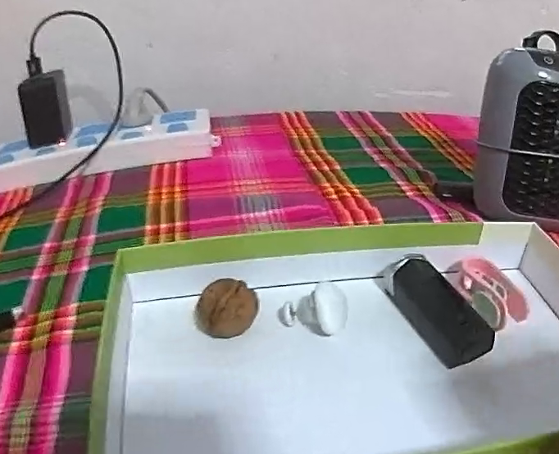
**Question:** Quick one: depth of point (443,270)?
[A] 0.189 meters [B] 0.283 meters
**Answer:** B

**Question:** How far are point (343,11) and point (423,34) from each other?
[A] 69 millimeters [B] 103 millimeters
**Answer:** B

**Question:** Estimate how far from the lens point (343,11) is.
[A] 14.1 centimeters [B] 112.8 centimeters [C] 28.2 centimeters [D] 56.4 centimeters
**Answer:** D

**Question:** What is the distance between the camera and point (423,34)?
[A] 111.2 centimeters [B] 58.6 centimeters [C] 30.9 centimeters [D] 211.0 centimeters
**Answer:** B

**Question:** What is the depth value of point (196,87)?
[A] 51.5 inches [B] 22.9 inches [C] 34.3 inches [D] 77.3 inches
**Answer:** B

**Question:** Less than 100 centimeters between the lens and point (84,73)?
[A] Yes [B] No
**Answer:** A

